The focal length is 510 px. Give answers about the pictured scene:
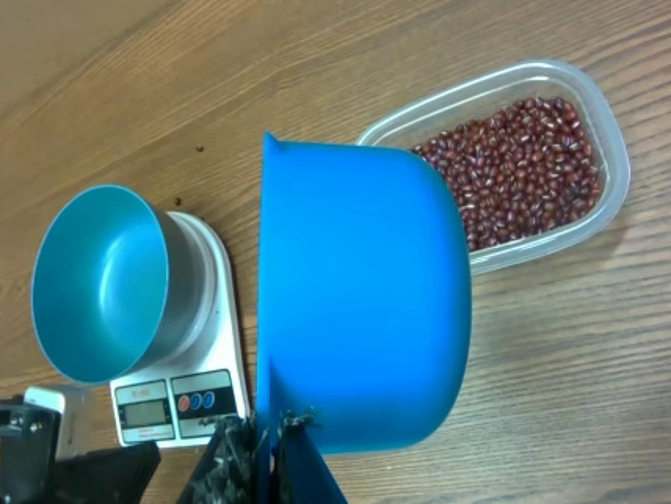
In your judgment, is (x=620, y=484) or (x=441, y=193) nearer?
(x=441, y=193)

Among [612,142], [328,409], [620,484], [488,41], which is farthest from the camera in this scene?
[488,41]

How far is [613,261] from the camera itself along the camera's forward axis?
35.2 cm

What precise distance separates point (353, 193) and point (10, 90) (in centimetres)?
72.2

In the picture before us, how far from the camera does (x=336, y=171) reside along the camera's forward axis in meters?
0.107

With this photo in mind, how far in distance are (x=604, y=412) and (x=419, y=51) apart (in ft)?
0.982

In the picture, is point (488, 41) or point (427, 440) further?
point (488, 41)

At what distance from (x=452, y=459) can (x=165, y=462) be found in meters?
0.268

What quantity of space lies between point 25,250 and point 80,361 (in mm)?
269

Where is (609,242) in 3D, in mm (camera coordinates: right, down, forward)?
(177, -6, 355)

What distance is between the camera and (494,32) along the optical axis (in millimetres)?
409

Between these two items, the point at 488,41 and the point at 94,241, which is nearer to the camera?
the point at 488,41

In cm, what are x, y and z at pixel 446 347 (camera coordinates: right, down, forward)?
(2.1, 1.8, 10.0)

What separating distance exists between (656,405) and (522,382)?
7.4 centimetres

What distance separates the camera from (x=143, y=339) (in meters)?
0.447

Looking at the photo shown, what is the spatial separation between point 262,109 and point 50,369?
1.246 ft

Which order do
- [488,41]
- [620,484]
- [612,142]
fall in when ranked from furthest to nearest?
[488,41] → [620,484] → [612,142]

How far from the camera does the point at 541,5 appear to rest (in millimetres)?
399

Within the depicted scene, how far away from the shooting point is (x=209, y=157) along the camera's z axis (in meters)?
0.504

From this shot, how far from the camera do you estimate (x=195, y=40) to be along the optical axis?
539mm

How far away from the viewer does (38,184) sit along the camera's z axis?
0.614 metres

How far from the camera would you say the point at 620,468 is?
332mm

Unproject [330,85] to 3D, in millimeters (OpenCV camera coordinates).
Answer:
(-6, -149, 461)
